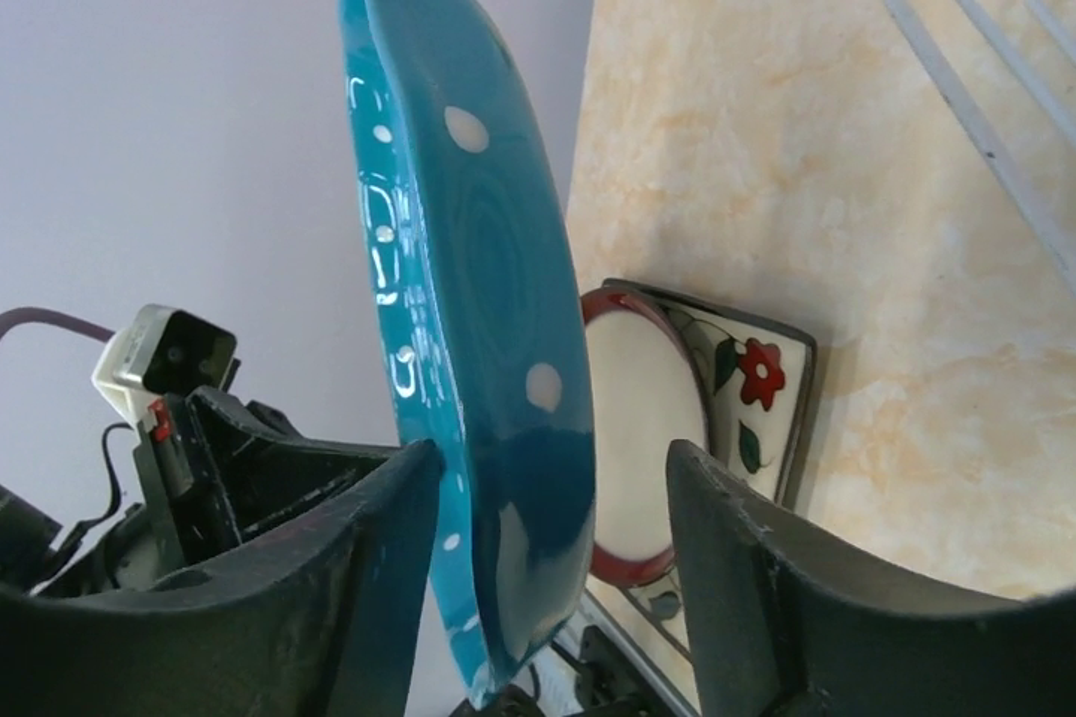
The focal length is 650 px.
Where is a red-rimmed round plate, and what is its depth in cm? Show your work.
Location: (647, 396)
Edge pixels: (642, 295), (652, 580)
Span in pixels = √((652 − 642)² + (580 − 295)²) = 285 px
Physical span ≈ 18.2 cm
Distance = focal length × physical span ÷ span in pixels = 650 × 18.2 ÷ 285 = 41.5 cm
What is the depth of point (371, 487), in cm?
11.0
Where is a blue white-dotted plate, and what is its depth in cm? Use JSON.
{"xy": [475, 295], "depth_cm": 11.7}
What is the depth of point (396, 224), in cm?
24.5
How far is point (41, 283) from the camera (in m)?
0.484
